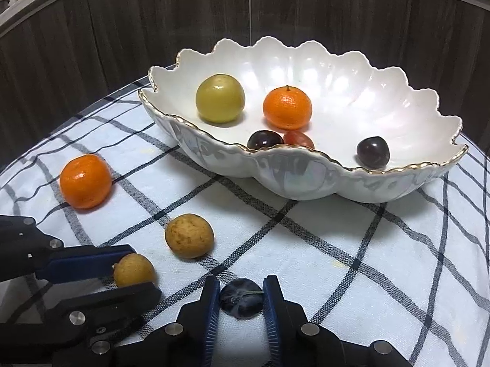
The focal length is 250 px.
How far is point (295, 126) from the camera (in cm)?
20.3
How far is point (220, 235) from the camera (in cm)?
15.2
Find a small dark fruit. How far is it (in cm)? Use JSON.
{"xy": [241, 298], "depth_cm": 11.3}
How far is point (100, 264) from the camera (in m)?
0.115
